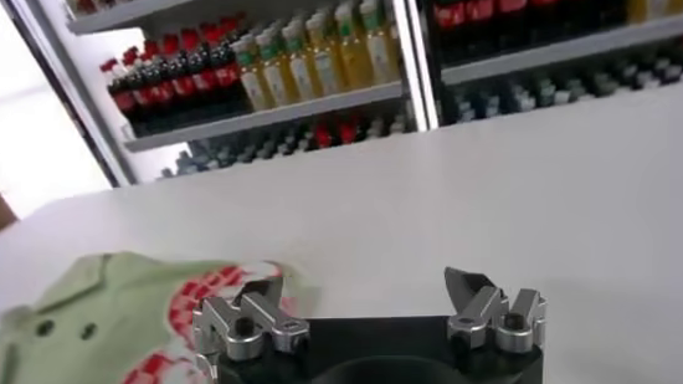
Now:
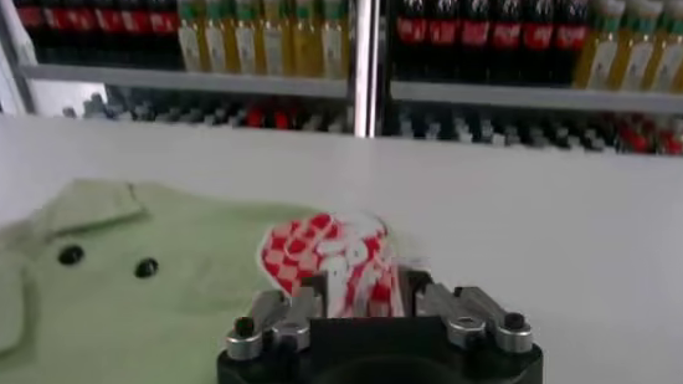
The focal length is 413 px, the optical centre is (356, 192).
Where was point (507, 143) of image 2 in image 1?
[572, 99]
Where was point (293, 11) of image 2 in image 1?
[336, 31]
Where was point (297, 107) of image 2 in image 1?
[357, 116]
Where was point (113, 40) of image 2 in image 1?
[191, 101]
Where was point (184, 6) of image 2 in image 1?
[241, 55]
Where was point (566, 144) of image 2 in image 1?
[638, 83]
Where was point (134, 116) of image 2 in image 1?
[219, 162]
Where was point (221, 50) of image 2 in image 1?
[280, 83]
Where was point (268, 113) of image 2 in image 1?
[333, 129]
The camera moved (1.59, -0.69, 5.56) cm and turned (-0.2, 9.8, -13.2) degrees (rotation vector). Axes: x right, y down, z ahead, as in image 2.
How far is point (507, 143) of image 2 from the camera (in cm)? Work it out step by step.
Match in image 1: (572, 99)
Lens distortion: small
With the camera's turn undone = (572, 99) rotated by (0.2, -9.8, 13.2) degrees = (503, 145)
Disparity in x = 503 - 507 = -4 px, too small to triangulate
Depth ≈ 106.5 cm
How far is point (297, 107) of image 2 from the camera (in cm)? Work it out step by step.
Match in image 1: (357, 116)
Lens distortion: small
With the camera's turn undone = (357, 116) rotated by (0.2, -9.8, 13.2) degrees = (304, 108)
Disparity in x = 304 - 297 = 7 px, too small to triangulate
Depth ≈ 120.3 cm
